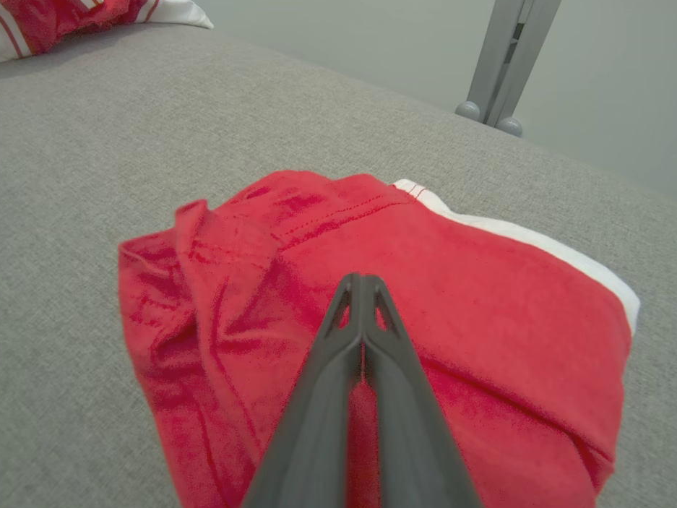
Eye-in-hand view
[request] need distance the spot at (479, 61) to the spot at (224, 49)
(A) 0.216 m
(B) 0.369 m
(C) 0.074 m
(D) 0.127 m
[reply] (B) 0.369 m
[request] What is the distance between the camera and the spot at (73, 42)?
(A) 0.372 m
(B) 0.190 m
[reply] (A) 0.372 m
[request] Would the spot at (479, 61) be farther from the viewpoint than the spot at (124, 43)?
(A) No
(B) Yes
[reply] (B) Yes
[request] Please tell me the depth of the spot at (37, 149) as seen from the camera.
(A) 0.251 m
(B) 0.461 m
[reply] (A) 0.251 m
